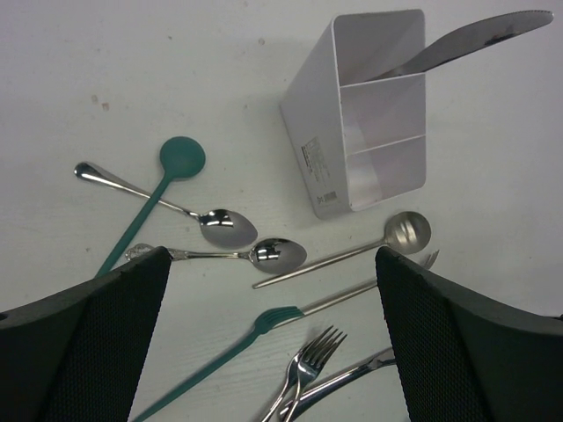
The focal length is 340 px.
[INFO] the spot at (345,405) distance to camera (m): 0.349
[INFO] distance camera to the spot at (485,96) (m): 0.494
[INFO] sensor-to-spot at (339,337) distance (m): 0.358
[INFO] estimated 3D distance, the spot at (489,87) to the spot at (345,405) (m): 0.476
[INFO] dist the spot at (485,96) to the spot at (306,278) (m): 0.383
